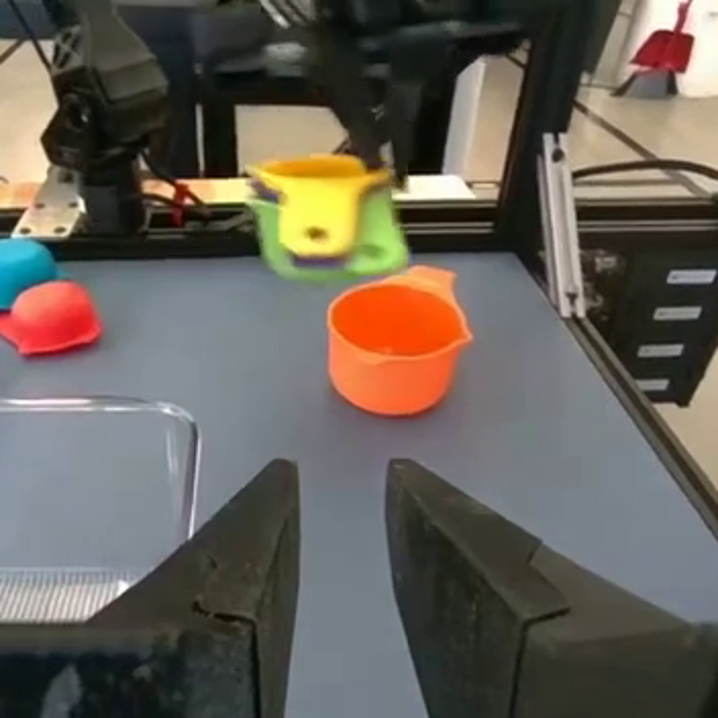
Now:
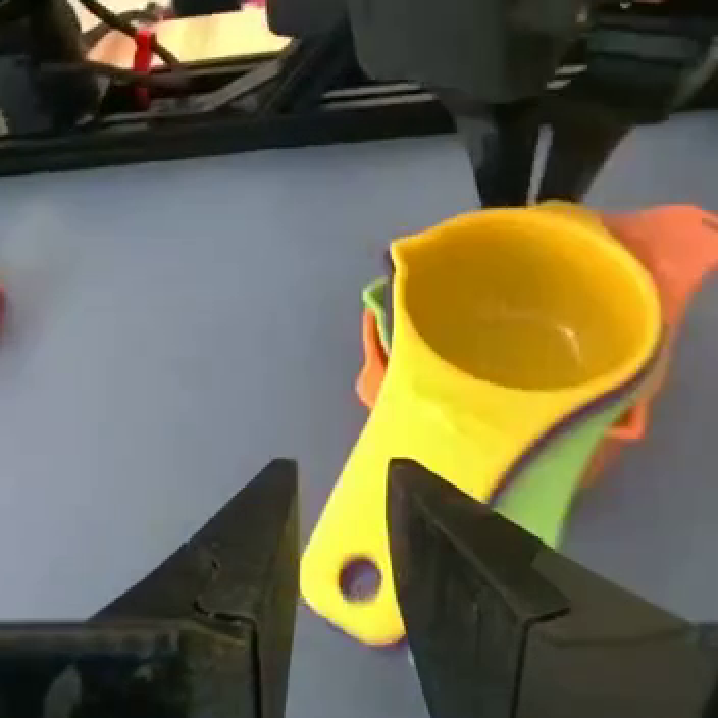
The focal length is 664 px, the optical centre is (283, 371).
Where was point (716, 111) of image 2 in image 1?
[513, 253]
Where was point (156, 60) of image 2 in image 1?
[187, 200]
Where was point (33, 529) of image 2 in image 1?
[148, 431]
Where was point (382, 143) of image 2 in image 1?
hidden
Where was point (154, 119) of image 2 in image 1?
[187, 232]
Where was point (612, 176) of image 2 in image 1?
[459, 280]
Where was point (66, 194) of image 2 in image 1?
[128, 273]
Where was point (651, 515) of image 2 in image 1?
[480, 420]
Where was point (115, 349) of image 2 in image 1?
[180, 351]
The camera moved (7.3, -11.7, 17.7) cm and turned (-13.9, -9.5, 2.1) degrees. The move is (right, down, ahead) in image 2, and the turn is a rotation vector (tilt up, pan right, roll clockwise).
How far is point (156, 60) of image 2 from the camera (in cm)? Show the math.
Match in image 1: (187, 200)
Lens distortion: small
Without the rotation = (187, 200) rotated by (13.9, 9.5, -2.1) degrees = (284, 18)
Disparity in x = 284 - 156 = 128 px
Pixels from centre = 284 - 283 = 1 px
Depth = (focal length × move right - pixels from centre × move ahead) / disparity = (664 × 7.3 - 1 × 17.7) / 128 = (4847.2 - 17.7) / 128 = 4829.5 / 128 = 37.7 cm
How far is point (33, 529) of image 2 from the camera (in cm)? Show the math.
Match in image 1: (148, 431)
Lens distortion: small
Without the rotation = (148, 431) rotated by (13.9, 9.5, -2.1) degrees = (259, 272)
Disparity in y = 272 - 529 = -257 px
Pixels from centre = 272 - 371 = -99 px
Depth = (focal length × move down - pixels from centre × move ahead) / disparity = (664 × (-11.7) - (-99) × 17.7) / (-257) = (-7768.8 - (-1752.3)) / (-257) = -6016.5 / (-257) = 23.4 cm
